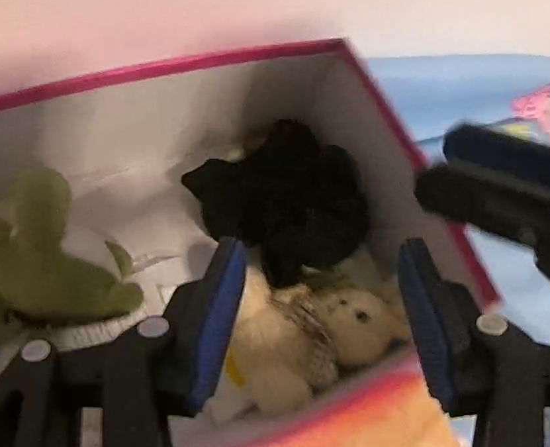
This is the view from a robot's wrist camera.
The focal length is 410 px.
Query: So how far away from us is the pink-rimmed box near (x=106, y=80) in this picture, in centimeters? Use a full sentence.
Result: The photo places the pink-rimmed box near (x=106, y=80) at a depth of 17.6 centimetres.
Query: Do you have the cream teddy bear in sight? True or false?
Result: true
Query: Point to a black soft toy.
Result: (x=291, y=196)
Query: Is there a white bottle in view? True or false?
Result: false
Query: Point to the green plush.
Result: (x=33, y=255)
